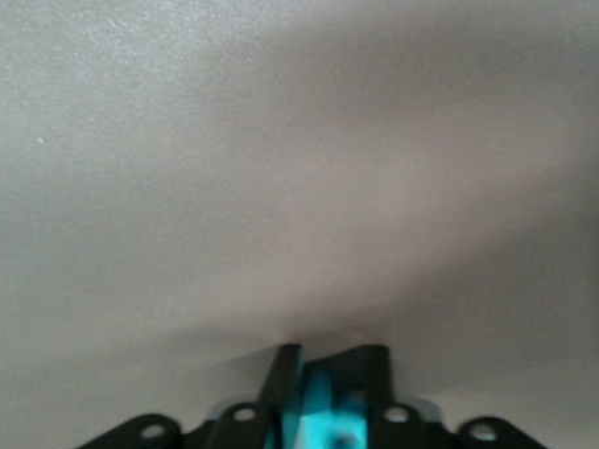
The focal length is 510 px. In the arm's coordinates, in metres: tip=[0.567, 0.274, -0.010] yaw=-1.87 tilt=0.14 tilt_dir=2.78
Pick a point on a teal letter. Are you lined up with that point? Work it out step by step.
Teal letter: pixel (327, 435)
Spot straight below the gripper: (337, 378)
Error right in the picture ≈ -0.001 m
Error up in the picture ≈ -0.003 m
Picture right, in the arm's axes = (cos(yaw), sin(yaw)) = (cos(-1.87), sin(-1.87)) = (-0.295, -0.956)
Picture up, in the arm's axes = (-sin(yaw), cos(yaw)) = (0.956, -0.295)
Move = error right · picture right + error up · picture up = -0.001 · (-0.295, -0.956) + (-0.003) · (0.956, -0.295) = (-0.003, 0.002) m
Goal = tip + move = (0.567, 0.274) + (-0.003, 0.002) = (0.564, 0.276) m
Length of the move = √((-0.003)² + 0.002²) = 0.004 m
Lined up (within 0.02 m)? 0.004 < 0.02, so yes
